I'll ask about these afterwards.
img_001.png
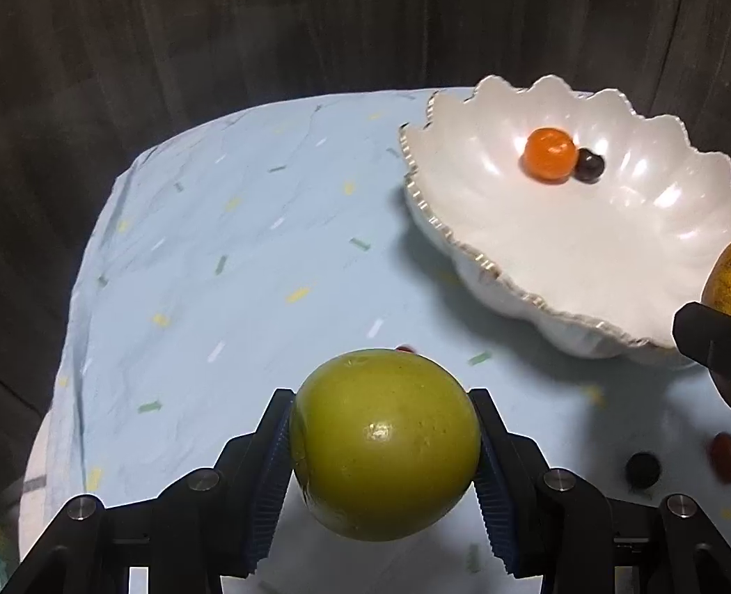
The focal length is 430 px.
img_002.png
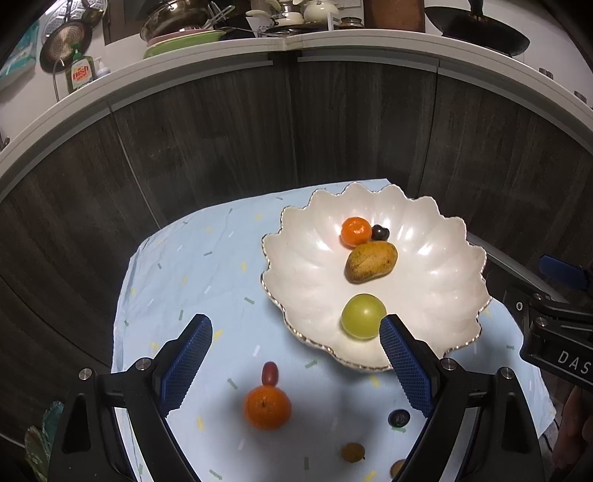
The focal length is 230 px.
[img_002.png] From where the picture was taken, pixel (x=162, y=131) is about 0.37 m away.
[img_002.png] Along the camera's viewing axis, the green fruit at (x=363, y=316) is 0.21 m out.
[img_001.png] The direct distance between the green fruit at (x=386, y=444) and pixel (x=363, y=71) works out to 0.62 m.
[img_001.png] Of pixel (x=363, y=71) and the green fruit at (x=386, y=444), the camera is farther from pixel (x=363, y=71).
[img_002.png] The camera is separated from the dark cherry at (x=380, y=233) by 0.32 m.
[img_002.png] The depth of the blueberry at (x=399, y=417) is 0.16 m.
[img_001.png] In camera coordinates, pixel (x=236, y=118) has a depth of 0.42 m.
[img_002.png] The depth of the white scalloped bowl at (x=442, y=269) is 0.28 m.
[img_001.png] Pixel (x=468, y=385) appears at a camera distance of 0.23 m.
